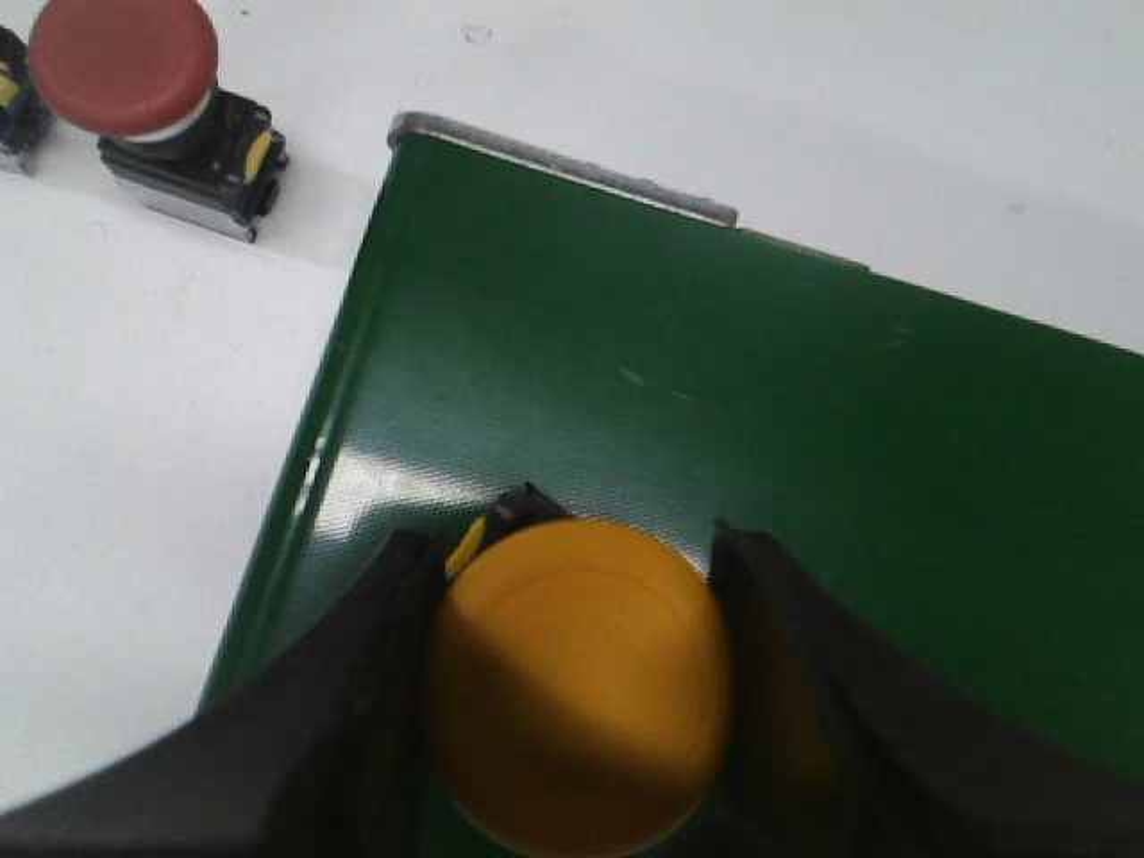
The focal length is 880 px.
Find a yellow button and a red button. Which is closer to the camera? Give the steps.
Yellow button: at (578, 692), depth ≈ 10.1 cm
Red button: at (126, 67), depth ≈ 18.8 cm
Depths: 10.1 < 18.8
Answer: yellow button
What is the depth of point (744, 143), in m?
0.285
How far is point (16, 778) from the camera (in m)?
0.230
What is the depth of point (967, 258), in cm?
28.7
